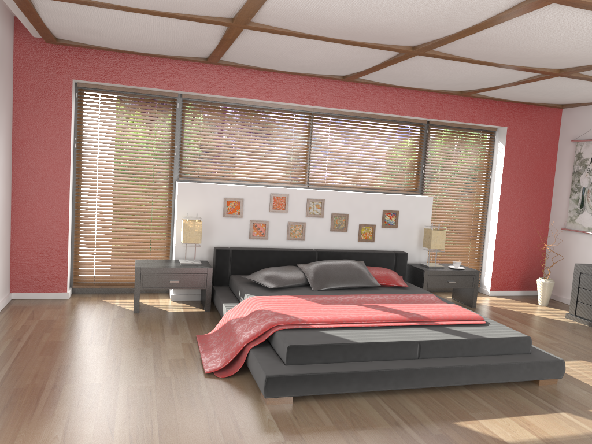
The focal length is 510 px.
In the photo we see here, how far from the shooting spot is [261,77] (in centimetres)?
532

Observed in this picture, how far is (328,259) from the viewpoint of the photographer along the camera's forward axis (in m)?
5.45

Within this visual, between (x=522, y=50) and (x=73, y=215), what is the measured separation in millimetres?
4267

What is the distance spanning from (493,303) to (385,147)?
2233mm

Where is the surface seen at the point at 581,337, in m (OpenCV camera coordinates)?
(2.72, 1.10, 4.88)

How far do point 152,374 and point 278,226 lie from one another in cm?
243

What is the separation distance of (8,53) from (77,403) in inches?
128

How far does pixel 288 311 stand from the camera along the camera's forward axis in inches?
148

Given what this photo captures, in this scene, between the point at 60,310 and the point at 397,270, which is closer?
the point at 60,310

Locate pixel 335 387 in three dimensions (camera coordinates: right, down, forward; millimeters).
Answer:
(240, 1000, 3105)

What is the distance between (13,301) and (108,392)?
2.33 metres

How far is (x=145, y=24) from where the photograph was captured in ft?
11.9

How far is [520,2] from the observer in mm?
2818

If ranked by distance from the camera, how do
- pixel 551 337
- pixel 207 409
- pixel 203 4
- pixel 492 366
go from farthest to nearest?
pixel 551 337
pixel 492 366
pixel 203 4
pixel 207 409

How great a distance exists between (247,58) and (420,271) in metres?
2.88

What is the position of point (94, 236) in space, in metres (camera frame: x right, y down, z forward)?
(-2.04, 0.15, 5.18)

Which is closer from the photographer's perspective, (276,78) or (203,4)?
(203,4)

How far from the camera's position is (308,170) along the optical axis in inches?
229

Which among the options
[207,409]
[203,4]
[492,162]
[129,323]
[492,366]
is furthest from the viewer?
[492,162]

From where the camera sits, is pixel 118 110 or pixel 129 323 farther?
pixel 118 110

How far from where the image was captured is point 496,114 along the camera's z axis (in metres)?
6.20

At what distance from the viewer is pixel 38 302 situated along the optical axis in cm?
480

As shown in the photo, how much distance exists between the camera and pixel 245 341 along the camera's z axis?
3447 millimetres
